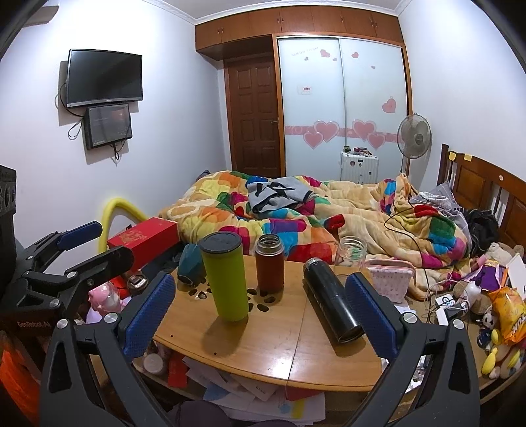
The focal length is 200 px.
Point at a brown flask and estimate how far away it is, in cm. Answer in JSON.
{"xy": [270, 263], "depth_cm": 39.4}
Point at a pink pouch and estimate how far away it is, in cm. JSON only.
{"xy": [391, 279], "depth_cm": 51.6}
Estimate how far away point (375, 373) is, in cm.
22.0
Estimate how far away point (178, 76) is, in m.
1.702
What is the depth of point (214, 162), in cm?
278.2
